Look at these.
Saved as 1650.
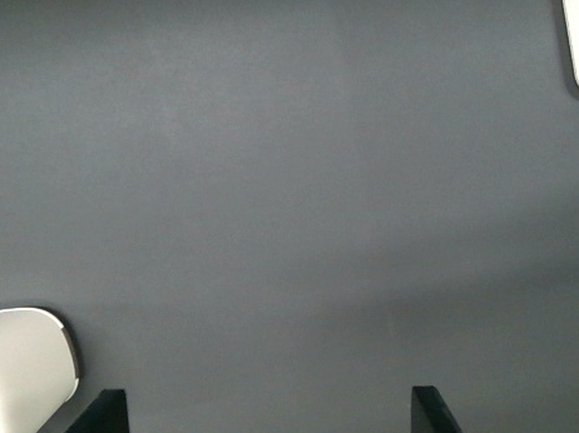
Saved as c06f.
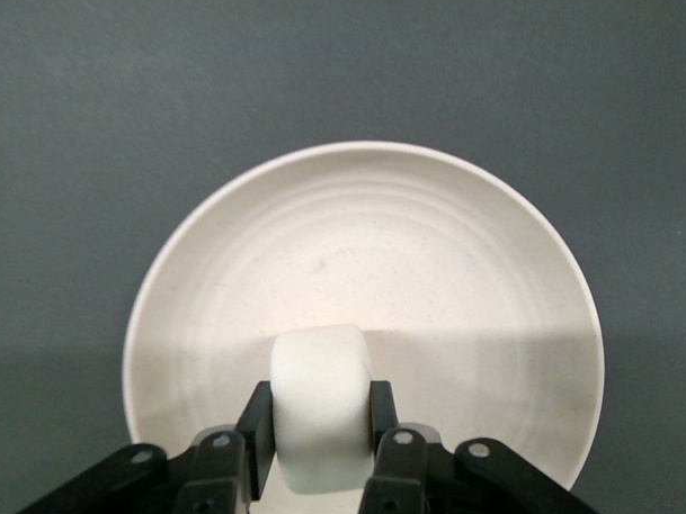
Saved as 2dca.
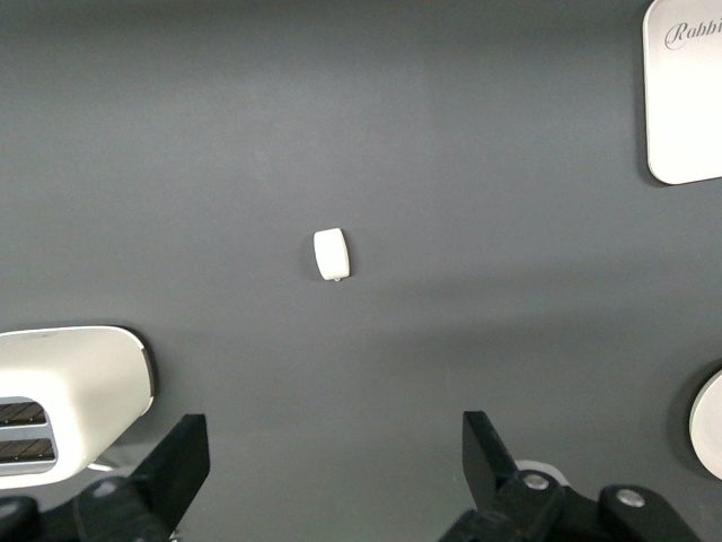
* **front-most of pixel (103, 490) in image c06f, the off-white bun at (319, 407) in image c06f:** Pixel (103, 490) in image c06f
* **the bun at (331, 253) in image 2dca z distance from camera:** 54.5 cm
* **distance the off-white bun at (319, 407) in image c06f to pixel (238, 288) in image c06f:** 7.6 cm
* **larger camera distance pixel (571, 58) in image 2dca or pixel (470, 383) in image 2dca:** Pixel (470, 383) in image 2dca
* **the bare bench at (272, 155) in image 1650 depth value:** 58.5 cm
